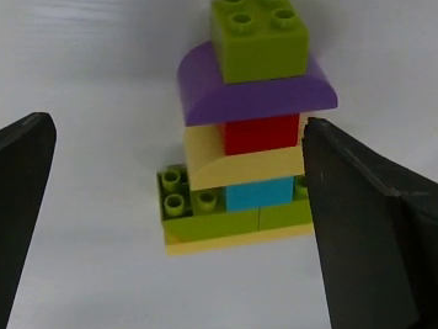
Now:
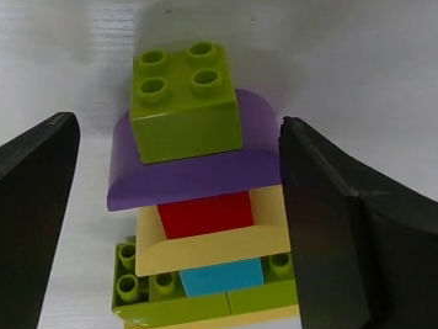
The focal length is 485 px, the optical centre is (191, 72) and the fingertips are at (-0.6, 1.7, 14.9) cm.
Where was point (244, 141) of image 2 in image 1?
[306, 68]
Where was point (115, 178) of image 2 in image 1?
[199, 96]
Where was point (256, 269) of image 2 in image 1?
[288, 187]
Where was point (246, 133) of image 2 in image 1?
[309, 62]
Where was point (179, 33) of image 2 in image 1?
out of view
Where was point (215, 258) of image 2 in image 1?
[258, 175]
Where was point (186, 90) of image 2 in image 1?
[267, 23]
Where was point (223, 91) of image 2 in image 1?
[297, 26]
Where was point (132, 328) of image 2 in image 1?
[172, 241]
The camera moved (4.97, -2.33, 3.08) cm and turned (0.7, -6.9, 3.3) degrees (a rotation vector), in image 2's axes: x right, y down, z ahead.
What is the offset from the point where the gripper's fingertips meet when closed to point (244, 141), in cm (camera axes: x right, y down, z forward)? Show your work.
Match in image 1: (306, 68)
Lens distortion: small
Without the rotation = (306, 68) rotated by (-0.7, 6.9, -3.3) degrees = (370, 65)
Shift in x = 370 − 244 = 126 px
Pixels from centre = 370 − 191 = 179 px
Depth = (focal length × move right − pixels from centre × move ahead) / shift = (485 × 4.97 − 179 × 3.08) / 126 = (2410.45 − 551.32) / 126 = 1859.13 / 126 = 14.8 cm
Right of the camera = (x − centre x) × depth / focal length = (244 − 191) × 14.8 / 485 = 1.6 cm
Down from the camera = (y − centre y) × depth / focal length = (141 − 72) × 14.8 / 485 = 2.1 cm
Offset = (right, down, depth) − fingertips = (1.6, 2.1, 14.8) − (-0.6, 1.7, 14.9) = (2.2, 0.4, -0.1) cm
Is that point where the fingertips would close? maybe
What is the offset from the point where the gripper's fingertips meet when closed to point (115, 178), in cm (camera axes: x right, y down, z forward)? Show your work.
Match in image 1: (199, 96)
Lens distortion: small
Without the rotation = (199, 96) rotated by (-0.7, 6.9, -3.3) degrees = (259, 100)
Shift in x = 259 − 115 = 144 px
Pixels from centre = 259 − 191 = 68 px
Depth = (focal length × move right − pixels from centre × move ahead) / shift = (485 × 4.97 − 68 × 3.08) / 144 = (2410.45 − 209.44) / 144 = 2201.01 / 144 = 15.3 cm
Right of the camera = (x − centre x) × depth / focal length = (115 − 191) × 15.3 / 485 = -2.4 cm
Down from the camera = (y − centre y) × depth / focal length = (178 − 72) × 15.3 / 485 = 3.3 cm
Offset = (right, down, depth) − fingertips = (-2.4, 3.3, 15.3) − (-0.6, 1.7, 14.9) = (-1.8, 1.6, 0.4) cm
Is that point where the fingertips would close? maybe
